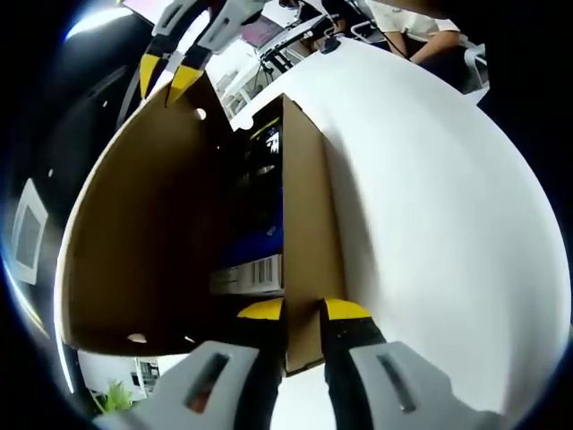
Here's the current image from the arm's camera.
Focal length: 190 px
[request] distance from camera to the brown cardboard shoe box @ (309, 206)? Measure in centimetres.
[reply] Approximately 16.0 cm.
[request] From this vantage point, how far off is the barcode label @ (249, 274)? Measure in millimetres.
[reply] Approximately 169 mm.
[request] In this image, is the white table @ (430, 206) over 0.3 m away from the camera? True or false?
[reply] False.
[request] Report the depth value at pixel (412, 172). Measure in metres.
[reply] Approximately 0.162 m.
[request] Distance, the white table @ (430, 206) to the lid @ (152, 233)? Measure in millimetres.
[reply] Approximately 265 mm.
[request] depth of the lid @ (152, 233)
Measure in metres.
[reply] Approximately 0.146 m.
